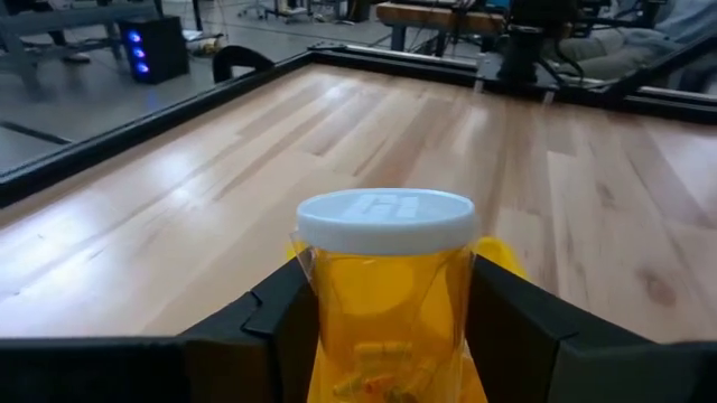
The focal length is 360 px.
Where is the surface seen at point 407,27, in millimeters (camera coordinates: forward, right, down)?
(1613, 207, -792)

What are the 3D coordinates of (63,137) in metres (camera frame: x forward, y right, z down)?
(2.279, -1.887, -0.431)

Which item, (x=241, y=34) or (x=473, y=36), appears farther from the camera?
(x=241, y=34)

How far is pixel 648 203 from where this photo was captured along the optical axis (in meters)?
0.34

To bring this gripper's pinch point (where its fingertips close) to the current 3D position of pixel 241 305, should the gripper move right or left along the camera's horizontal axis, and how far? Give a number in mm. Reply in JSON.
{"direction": "left", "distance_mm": 33}

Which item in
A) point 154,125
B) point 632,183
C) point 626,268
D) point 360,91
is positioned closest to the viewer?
point 626,268

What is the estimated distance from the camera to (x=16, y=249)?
0.830ft

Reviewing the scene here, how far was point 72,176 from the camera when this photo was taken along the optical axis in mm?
332

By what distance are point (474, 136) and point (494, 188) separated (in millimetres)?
121

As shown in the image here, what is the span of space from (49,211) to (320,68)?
19.22 inches

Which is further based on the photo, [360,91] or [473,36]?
[473,36]

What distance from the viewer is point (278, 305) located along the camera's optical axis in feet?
0.23

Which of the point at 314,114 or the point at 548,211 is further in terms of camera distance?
the point at 314,114

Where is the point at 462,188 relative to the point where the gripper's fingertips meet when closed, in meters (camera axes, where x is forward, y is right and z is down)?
(0.237, 0.087, -0.035)

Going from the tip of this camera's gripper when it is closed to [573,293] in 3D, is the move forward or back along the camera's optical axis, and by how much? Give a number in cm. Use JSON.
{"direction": "forward", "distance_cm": 13.5}

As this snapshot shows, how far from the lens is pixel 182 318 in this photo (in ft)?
0.71

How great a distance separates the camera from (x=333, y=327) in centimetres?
8.6

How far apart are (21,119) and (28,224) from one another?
308.0cm

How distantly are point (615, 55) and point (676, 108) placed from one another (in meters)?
1.42

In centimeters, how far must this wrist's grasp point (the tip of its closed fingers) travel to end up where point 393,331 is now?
2.8

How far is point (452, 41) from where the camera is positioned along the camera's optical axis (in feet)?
5.09

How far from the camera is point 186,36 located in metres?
3.77

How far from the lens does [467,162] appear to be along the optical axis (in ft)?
1.28

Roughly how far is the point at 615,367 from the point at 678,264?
12.05 inches

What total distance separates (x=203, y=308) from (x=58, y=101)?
346.5 centimetres

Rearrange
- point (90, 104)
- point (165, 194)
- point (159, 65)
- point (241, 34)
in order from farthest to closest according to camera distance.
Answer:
point (241, 34), point (159, 65), point (90, 104), point (165, 194)

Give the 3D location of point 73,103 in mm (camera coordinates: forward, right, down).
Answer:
(2720, -2175, -768)
